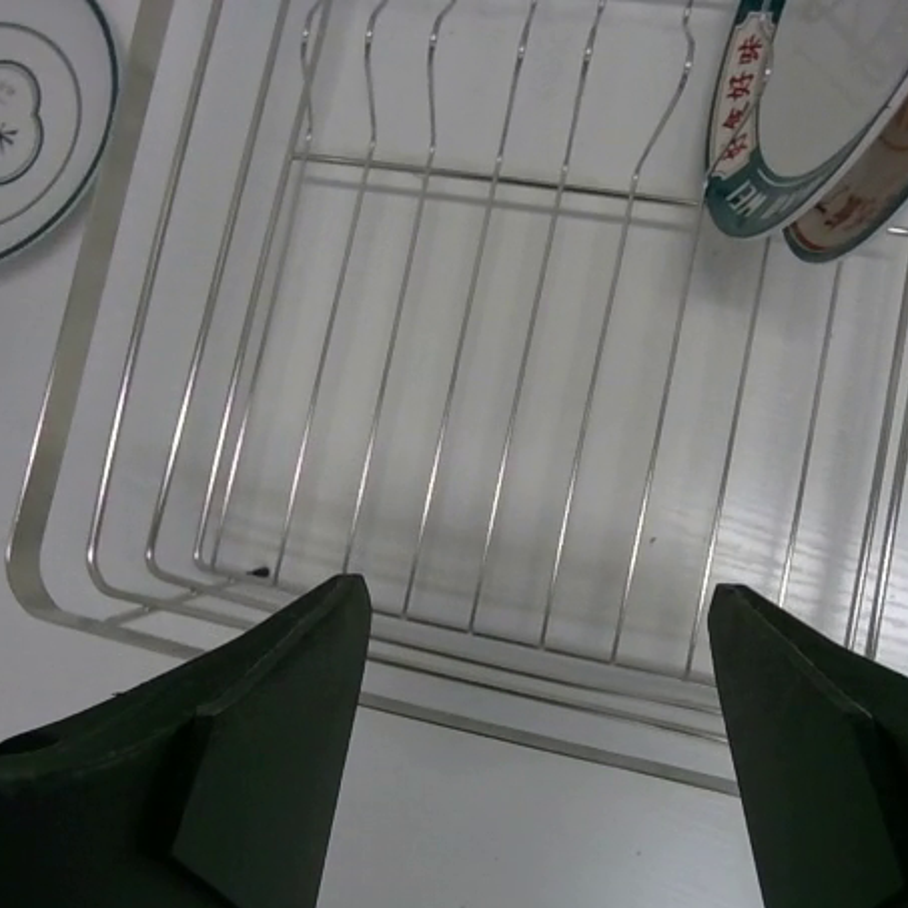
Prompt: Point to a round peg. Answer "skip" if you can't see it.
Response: skip

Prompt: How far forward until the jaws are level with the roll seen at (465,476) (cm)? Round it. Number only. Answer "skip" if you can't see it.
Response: skip

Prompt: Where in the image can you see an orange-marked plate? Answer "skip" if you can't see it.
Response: (876,217)

